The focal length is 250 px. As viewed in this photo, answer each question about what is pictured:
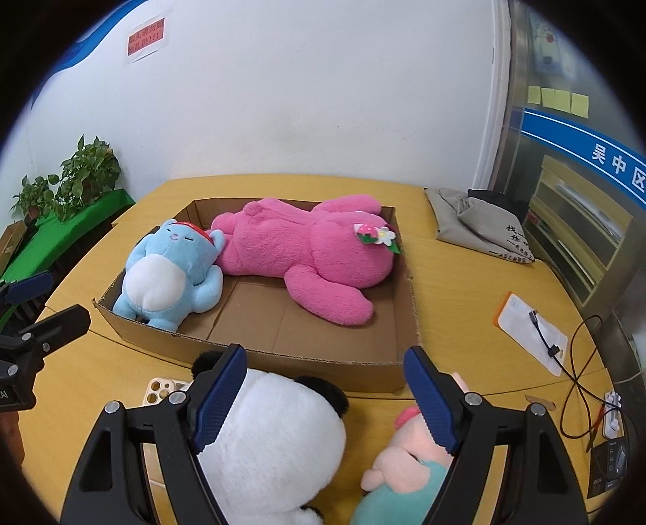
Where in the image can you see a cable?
(534, 319)

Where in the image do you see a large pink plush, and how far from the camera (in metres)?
[307,250], 0.363 metres

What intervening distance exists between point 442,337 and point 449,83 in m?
0.83

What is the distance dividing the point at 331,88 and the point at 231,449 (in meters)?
0.92

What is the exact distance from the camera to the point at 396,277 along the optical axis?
378mm

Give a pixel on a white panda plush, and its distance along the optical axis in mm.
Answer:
[275, 436], 152 mm

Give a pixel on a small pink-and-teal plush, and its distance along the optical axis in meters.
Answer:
[408, 456], 0.149 meters

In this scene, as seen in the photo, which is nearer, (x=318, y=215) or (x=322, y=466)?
(x=322, y=466)

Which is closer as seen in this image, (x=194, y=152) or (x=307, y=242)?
(x=307, y=242)

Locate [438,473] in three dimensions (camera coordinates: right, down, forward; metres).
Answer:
(0.086, 0.147, 0.130)

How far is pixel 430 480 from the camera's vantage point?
0.416 ft

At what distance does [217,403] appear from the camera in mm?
75

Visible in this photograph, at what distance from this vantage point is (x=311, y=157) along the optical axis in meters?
0.83

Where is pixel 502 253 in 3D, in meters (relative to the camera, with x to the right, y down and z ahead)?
(0.449, -0.066, 0.507)

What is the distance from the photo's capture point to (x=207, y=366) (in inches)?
8.36

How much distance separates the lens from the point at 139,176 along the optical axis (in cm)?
88.8

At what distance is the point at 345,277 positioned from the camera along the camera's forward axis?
35.6 cm

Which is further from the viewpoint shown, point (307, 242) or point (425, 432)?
point (307, 242)

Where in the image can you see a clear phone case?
(162, 392)

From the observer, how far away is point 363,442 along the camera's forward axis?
23.1cm

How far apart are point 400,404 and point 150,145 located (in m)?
1.26

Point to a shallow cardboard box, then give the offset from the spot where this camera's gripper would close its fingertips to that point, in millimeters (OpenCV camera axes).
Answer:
(315, 372), offset (-10, 57, 111)

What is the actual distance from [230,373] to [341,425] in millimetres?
139
